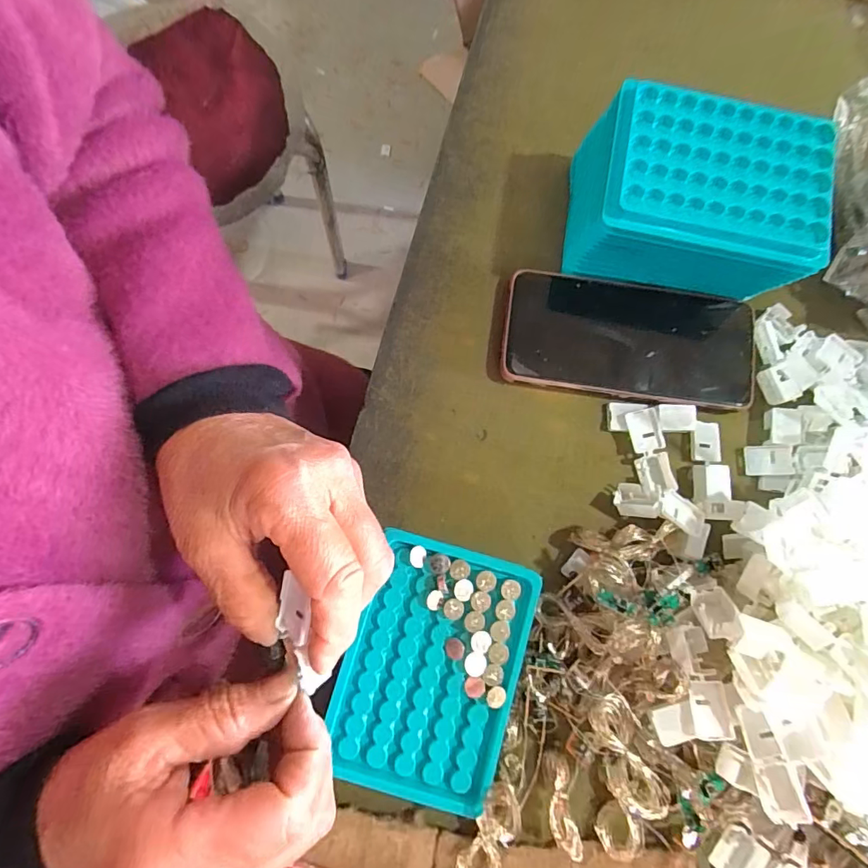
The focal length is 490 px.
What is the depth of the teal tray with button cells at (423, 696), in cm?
27.2
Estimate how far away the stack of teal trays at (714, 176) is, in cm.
31.1
